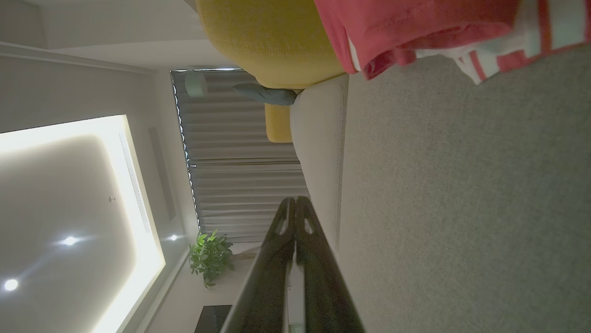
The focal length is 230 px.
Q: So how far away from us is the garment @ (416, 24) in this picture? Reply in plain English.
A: 0.10 meters, roughly.
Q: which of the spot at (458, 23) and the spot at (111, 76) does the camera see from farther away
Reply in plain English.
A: The more distant is the spot at (111, 76).
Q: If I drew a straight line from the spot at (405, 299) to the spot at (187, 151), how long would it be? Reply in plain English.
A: That's roughly 4.16 meters.
